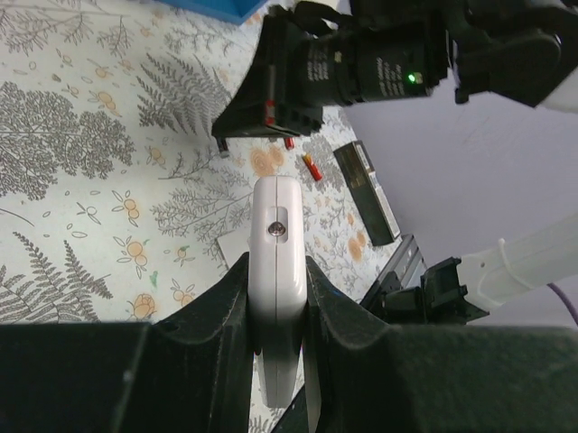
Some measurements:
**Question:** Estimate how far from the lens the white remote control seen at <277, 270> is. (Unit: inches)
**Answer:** Around 3.8 inches.

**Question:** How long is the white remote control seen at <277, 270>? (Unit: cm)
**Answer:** Best guess, 8.3 centimetres.

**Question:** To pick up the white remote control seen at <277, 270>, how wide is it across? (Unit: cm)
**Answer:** Looks like 1.6 centimetres.

